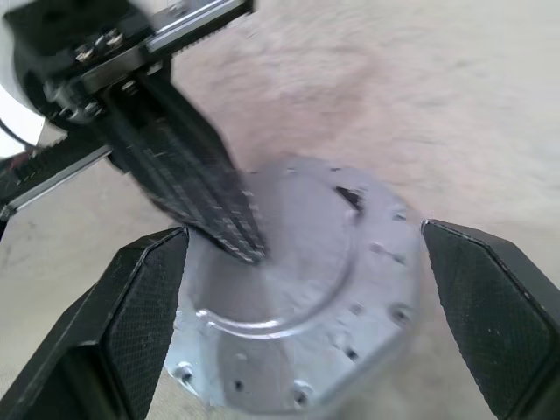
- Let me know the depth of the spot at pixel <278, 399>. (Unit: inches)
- I'd say 3.8 in.
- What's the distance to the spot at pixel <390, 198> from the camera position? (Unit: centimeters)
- Around 11.8 cm.
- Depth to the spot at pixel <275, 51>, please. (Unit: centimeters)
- 29.6 cm from the camera.
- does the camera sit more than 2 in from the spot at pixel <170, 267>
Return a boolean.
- True
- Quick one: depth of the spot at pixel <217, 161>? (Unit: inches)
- Its depth is about 4.4 in.
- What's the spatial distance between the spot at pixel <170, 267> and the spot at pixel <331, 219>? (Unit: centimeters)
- Roughly 5.6 cm.
